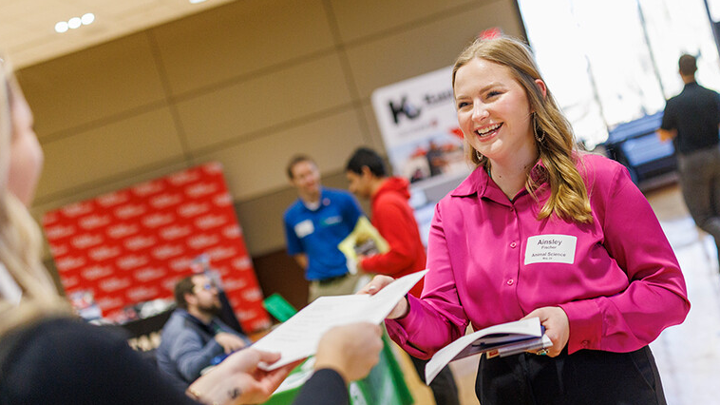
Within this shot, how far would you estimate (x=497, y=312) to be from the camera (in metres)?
1.54

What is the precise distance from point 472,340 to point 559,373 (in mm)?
306

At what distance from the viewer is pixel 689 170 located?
5.15 meters

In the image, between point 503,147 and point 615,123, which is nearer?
point 503,147

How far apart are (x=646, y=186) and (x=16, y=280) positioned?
11116 millimetres

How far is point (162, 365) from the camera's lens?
3637 millimetres

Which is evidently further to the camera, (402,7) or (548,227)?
(402,7)

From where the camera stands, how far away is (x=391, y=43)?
30.5ft

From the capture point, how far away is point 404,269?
3.93 metres

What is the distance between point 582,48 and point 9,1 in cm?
776

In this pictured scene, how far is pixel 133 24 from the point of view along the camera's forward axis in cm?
897

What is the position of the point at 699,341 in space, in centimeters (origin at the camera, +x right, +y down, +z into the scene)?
(206, 84, 432)

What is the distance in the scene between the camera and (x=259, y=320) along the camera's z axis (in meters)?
9.23

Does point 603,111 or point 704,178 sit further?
point 603,111

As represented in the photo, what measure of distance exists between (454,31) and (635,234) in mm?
8033

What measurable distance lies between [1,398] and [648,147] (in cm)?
1121

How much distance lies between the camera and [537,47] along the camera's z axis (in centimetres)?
1052

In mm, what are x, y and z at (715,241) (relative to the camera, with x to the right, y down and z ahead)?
(2499, 270, 5033)

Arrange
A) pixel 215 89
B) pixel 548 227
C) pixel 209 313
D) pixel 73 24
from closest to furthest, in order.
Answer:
pixel 548 227
pixel 209 313
pixel 73 24
pixel 215 89

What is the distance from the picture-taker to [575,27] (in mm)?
10868

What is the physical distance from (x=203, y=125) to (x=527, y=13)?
4855 millimetres

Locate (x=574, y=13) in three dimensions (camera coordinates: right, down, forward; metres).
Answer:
(3.19, -2.81, 10.86)

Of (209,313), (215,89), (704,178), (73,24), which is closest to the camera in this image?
(209,313)
